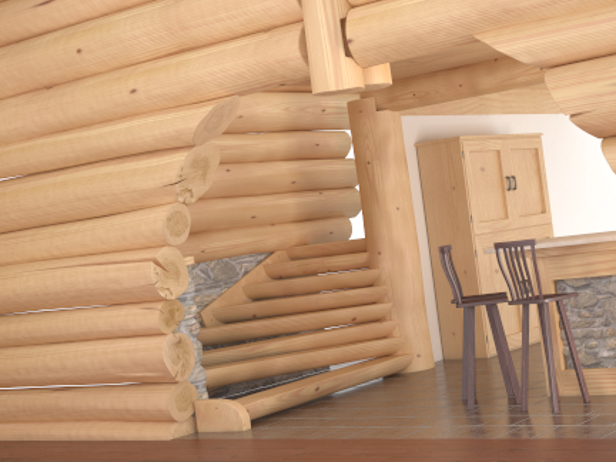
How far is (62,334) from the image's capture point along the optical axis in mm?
11532

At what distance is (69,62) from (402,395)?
166 inches

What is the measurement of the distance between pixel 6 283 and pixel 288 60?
12.8ft

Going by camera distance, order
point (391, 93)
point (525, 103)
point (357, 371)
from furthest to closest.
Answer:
point (525, 103), point (391, 93), point (357, 371)

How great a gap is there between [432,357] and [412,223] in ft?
4.72

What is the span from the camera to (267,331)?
1281 centimetres

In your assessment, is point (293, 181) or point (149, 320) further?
point (293, 181)

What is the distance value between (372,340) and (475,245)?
1.56 meters

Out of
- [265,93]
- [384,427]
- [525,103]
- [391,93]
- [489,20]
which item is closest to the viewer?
[489,20]

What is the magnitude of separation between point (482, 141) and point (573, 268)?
4.03 m

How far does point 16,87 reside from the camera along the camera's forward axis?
38.7 ft

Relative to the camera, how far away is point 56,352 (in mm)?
11600

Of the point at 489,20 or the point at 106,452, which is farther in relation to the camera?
the point at 106,452

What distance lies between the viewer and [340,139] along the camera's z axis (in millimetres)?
14854

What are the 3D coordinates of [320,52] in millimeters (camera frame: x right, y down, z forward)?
(91, -1313, 9282)

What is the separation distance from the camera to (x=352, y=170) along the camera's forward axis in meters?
14.9

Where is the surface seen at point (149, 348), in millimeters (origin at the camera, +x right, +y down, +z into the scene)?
(-1343, 996, 10762)

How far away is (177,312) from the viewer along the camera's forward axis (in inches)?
429

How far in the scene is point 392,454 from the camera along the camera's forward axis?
8666mm

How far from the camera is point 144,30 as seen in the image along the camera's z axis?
10543 mm

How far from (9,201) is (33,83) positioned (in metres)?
1.14

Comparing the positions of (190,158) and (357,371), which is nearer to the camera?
(190,158)

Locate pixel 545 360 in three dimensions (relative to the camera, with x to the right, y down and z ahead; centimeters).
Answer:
(195, 106, 1030)
